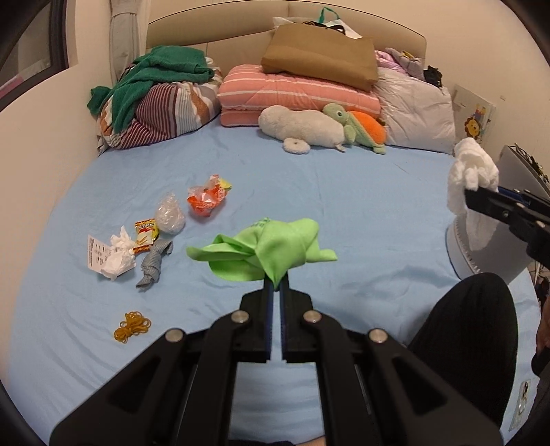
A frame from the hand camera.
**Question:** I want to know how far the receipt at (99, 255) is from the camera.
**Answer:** 0.319m

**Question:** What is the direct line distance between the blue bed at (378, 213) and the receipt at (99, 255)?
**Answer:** 0.627m

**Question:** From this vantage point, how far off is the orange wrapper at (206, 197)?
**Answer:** 0.415m

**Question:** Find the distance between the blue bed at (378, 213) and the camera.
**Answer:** 0.453m

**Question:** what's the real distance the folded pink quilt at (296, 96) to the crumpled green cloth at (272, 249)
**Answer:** 0.694m

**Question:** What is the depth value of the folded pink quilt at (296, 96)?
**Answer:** 0.629m

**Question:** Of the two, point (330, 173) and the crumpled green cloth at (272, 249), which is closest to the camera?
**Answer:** The crumpled green cloth at (272, 249)

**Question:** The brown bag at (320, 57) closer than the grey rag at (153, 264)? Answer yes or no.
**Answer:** No

